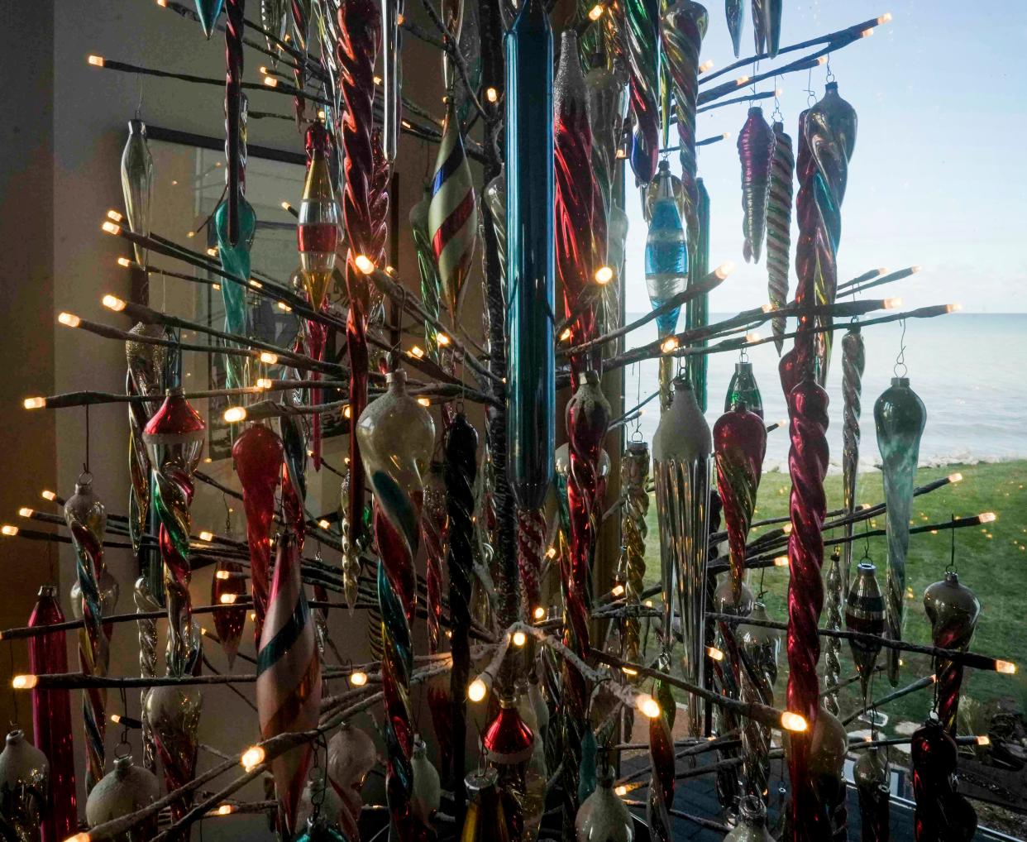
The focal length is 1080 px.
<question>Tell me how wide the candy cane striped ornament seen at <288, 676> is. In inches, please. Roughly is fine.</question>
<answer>1 inch</answer>
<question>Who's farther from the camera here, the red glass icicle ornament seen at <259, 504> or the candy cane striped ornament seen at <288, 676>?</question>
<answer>The red glass icicle ornament</answer>
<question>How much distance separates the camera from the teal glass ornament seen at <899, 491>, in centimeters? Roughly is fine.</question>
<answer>50 centimeters</answer>
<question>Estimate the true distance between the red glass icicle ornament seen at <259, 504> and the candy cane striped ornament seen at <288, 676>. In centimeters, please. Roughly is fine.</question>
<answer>10 centimeters</answer>
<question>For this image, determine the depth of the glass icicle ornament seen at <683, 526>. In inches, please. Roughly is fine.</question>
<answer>17 inches</answer>
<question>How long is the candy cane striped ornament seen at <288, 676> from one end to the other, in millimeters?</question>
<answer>125 millimeters</answer>
